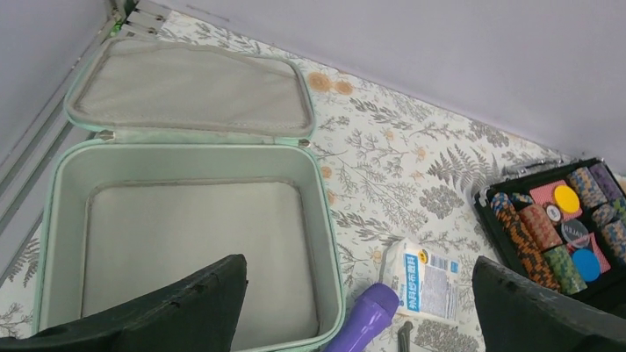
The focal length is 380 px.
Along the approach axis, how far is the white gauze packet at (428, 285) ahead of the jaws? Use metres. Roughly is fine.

0.16 metres forward.

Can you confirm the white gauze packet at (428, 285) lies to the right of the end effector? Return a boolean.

True

